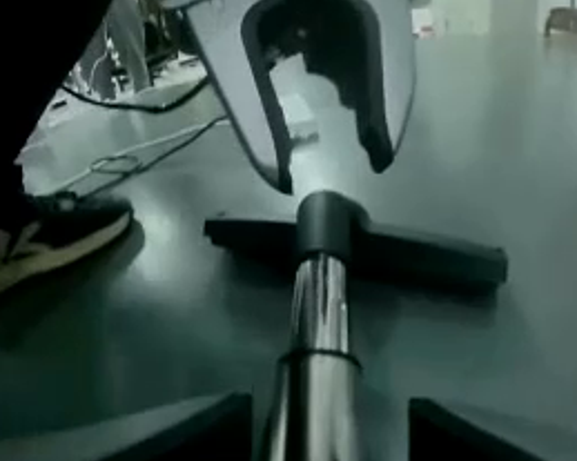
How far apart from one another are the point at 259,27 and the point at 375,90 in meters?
0.073

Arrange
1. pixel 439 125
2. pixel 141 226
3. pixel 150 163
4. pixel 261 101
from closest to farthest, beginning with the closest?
pixel 261 101
pixel 141 226
pixel 439 125
pixel 150 163

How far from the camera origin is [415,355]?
22.7cm

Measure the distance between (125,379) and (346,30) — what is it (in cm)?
30.4

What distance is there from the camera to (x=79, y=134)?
1133mm

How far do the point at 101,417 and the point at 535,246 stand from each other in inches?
16.33

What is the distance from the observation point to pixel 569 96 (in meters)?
0.591

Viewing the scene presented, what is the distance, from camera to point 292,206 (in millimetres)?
418

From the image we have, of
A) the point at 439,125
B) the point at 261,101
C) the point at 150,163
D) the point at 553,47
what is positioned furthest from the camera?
the point at 553,47

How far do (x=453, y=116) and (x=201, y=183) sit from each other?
476 millimetres

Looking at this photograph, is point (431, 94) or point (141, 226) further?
point (431, 94)

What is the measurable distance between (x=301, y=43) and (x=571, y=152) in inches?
18.13

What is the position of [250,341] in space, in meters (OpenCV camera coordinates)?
(-0.031, 0.090, 0.264)

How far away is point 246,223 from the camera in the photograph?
329mm

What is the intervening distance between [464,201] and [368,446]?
0.950ft

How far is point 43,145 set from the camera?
1.180m

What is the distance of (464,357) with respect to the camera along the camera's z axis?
21.3 cm

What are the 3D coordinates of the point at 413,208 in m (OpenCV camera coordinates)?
(0.143, -0.026, 0.368)

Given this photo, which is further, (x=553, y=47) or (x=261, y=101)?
(x=553, y=47)

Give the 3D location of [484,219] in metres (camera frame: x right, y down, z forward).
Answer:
(0.211, -0.012, 0.326)

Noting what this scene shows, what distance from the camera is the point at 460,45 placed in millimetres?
1274

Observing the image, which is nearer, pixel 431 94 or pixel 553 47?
pixel 431 94

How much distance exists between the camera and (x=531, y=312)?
22.4 cm
